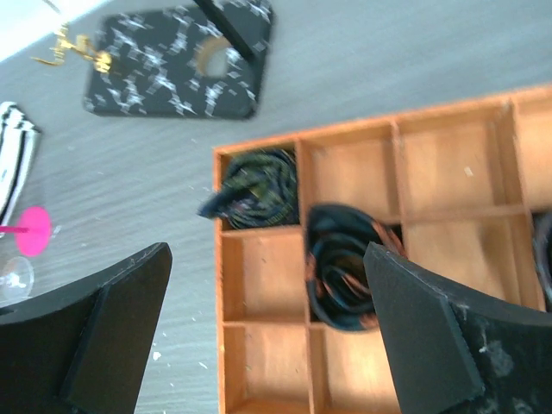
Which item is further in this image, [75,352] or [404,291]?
[404,291]

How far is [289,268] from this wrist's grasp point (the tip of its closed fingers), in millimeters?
199

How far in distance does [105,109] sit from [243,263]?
0.285 meters

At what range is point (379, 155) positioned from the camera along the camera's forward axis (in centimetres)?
32.7

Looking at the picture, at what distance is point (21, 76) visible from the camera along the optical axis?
1.844ft

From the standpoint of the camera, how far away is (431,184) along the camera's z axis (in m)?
0.306

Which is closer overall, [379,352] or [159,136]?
[379,352]

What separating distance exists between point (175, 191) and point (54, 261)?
0.224m

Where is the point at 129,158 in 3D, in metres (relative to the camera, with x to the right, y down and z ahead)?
(-0.188, -0.070, 0.448)

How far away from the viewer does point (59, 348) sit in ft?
0.239

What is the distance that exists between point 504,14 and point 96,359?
40.0cm

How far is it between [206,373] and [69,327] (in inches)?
12.97

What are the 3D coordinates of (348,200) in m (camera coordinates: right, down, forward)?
(0.075, -0.010, 0.333)

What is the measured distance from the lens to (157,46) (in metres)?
0.429

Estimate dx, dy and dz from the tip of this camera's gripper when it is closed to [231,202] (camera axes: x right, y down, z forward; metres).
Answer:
(-0.034, -0.026, 0.158)

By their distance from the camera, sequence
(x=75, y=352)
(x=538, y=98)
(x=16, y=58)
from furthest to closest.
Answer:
1. (x=16, y=58)
2. (x=538, y=98)
3. (x=75, y=352)

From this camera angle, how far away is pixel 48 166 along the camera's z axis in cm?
50.7

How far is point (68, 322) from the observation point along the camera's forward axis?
0.251 ft

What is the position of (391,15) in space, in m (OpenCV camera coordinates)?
(0.122, -0.199, 0.342)

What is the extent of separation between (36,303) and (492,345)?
10.1 centimetres

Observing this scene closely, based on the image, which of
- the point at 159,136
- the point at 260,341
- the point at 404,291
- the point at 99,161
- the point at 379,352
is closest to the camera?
the point at 404,291

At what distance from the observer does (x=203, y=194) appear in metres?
0.398

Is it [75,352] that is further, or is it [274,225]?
[274,225]

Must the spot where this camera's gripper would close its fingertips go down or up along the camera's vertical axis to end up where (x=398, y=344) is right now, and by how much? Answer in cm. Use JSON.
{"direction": "down", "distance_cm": 2.7}

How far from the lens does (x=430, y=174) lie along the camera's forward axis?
308 mm

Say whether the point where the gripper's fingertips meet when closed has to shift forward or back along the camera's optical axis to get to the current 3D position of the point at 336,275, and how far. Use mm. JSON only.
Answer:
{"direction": "forward", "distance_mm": 131}

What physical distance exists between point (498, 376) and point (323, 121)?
0.317 m
